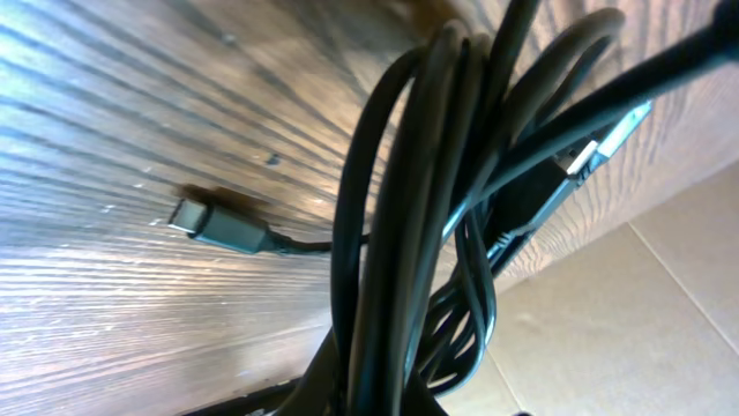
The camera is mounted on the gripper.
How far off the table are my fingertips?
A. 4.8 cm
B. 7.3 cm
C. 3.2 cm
A. 4.8 cm
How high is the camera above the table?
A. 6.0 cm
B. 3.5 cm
A. 6.0 cm
